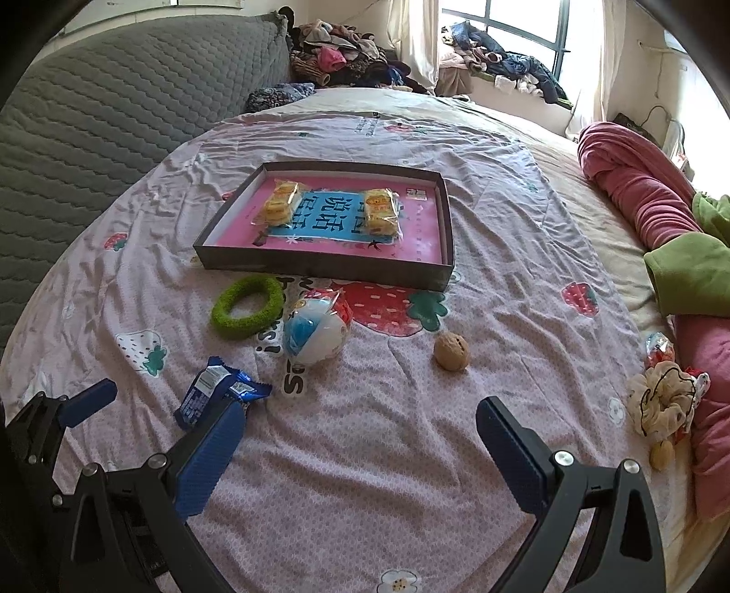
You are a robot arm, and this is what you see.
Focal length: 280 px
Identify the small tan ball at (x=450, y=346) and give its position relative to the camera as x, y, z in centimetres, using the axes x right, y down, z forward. (7.1, 2.3, 22.0)
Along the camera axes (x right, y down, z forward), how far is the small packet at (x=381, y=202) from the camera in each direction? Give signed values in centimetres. (2.4, -14.7, 33.3)
